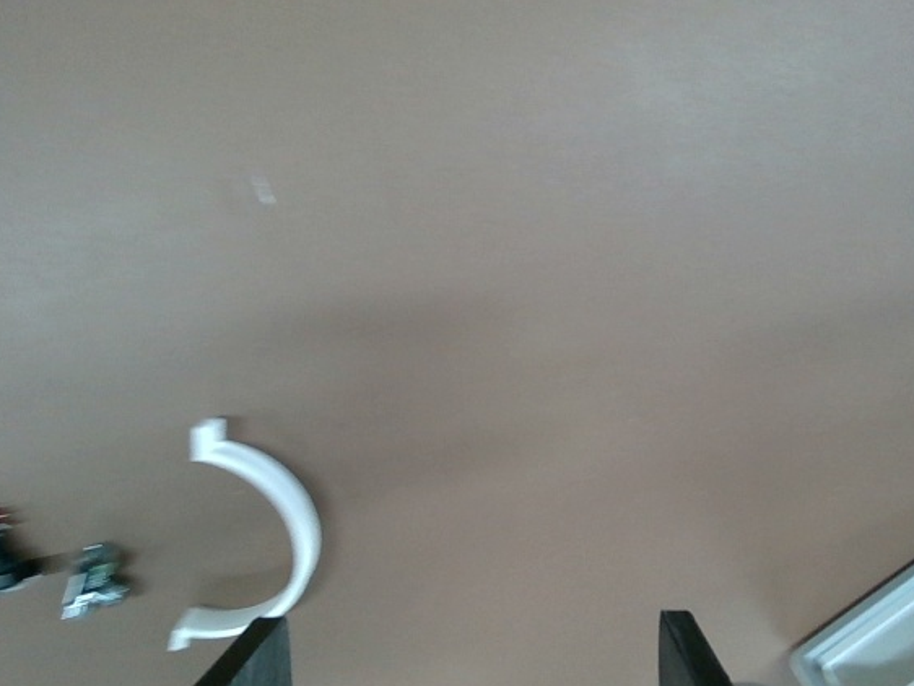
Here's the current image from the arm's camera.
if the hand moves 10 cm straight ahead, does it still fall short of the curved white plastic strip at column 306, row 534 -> yes
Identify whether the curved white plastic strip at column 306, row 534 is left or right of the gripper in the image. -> left
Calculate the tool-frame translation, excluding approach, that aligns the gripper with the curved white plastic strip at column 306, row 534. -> left: 15.1 cm, down: 7.4 cm
